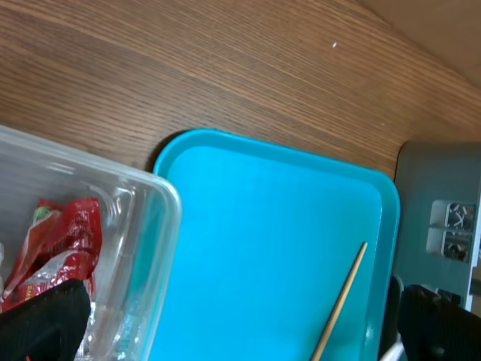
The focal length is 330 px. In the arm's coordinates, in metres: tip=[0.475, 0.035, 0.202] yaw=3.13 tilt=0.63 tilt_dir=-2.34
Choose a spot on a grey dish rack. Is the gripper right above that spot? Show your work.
Grey dish rack: at (480, 189)
Going straight down, the gripper lands at: (162, 236)
Offset right in the image ≈ 0.323 m
Offset up in the image ≈ 0.025 m
Image right, in the arm's axes = (cos(yaw), sin(yaw)) = (cos(3.13), sin(3.13)) = (-1.000, 0.012)
Image up, in the arm's axes = (-sin(yaw), cos(yaw)) = (-0.012, -1.000)
Move = offset right · image right + offset up · image up = 0.323 · (-1.000, 0.012) + 0.025 · (-0.012, -1.000) = (-0.323, -0.021) m
Goal = tip + move = (0.475, 0.035) + (-0.323, -0.021) = (0.152, 0.014) m
Distance to move = √((-0.323)² + (-0.021)²) = 0.324 m
Lined up (within 0.02 m)? 0.324 ≥ 0.02, so no
